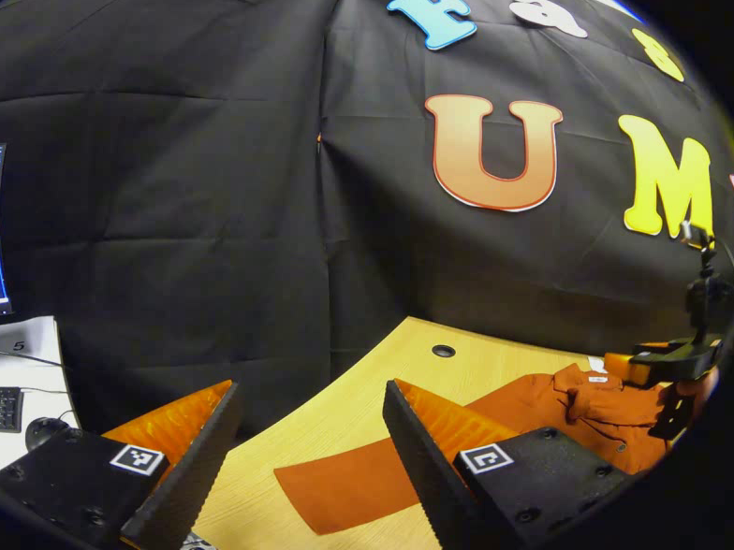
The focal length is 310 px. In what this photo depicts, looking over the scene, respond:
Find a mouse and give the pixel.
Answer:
(44, 430)

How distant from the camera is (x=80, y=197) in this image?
1.123ft

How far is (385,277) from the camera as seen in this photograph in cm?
74.2

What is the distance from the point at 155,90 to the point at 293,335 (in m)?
0.720

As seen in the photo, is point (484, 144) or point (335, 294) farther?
point (335, 294)

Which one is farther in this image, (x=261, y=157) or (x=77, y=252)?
(x=261, y=157)

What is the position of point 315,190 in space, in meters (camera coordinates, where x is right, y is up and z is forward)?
(-0.115, 0.224, 0.664)

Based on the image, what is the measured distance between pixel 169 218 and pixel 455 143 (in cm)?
61.6

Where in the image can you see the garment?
(593, 399)

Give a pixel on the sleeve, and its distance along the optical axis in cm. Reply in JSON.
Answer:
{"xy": [349, 487], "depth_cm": 25.9}

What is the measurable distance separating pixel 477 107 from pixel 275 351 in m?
0.804

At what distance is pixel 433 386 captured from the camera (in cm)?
46.7

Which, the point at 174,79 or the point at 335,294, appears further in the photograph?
the point at 335,294

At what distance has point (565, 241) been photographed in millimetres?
518

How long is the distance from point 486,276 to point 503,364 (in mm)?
215

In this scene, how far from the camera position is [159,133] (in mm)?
414

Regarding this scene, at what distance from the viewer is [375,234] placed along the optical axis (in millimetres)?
702

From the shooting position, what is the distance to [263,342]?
66.6cm

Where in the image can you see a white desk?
[22,362]

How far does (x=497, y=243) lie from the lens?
0.585 metres

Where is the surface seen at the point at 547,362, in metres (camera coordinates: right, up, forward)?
(0.402, -0.214, 0.545)
